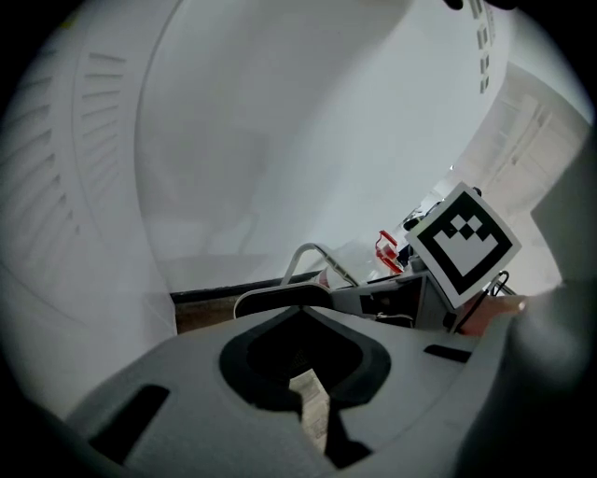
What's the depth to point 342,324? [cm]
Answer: about 7.5 cm
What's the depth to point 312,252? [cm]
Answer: about 59.0 cm
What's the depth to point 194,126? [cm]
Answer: about 12.8 cm
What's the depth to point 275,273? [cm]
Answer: about 59.2 cm
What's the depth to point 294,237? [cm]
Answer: about 43.9 cm
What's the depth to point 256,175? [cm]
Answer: about 23.0 cm
